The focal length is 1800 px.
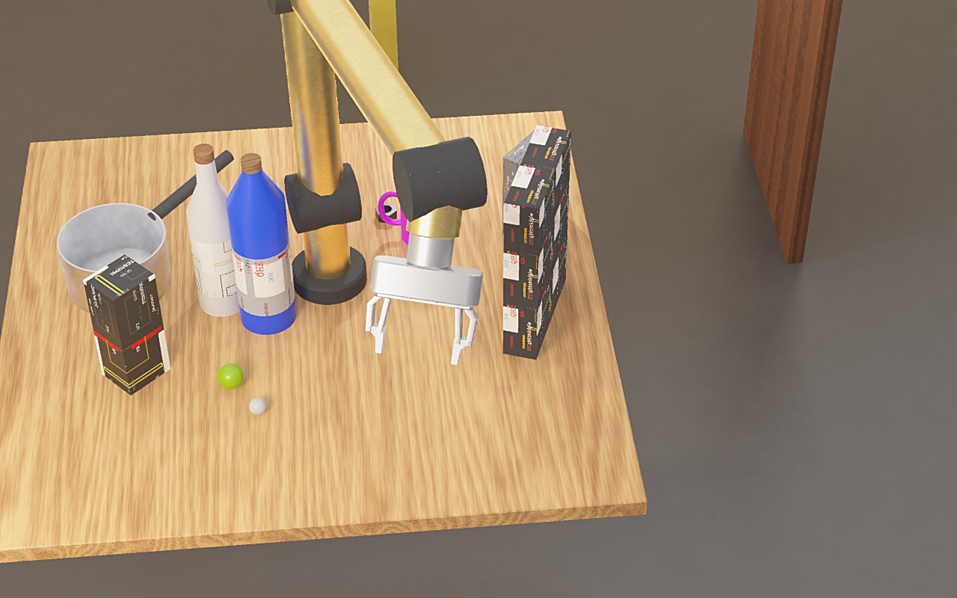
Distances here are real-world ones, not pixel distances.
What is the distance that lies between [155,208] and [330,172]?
342 mm

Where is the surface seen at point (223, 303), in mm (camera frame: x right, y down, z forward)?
(-398, 6, 2817)

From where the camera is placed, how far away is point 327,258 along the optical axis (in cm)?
281.8

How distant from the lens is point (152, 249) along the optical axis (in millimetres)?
2937

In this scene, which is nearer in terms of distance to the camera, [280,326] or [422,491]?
[422,491]

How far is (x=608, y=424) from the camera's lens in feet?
8.714

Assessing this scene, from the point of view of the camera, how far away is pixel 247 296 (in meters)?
2.757

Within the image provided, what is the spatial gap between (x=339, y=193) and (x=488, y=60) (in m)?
1.955

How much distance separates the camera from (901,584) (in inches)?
132.06

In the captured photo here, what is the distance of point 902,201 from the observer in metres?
4.193

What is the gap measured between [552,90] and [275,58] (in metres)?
0.723

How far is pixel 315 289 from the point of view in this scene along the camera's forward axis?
2.833m

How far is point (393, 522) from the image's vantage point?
252.4 centimetres

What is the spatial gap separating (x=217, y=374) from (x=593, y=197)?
1.651m

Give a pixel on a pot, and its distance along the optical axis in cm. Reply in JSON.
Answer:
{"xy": [119, 237], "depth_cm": 293.8}

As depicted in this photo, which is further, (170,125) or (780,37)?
(170,125)

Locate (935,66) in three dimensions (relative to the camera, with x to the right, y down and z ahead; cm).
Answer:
(116.7, -59.2, 459.6)

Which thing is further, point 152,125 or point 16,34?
point 16,34
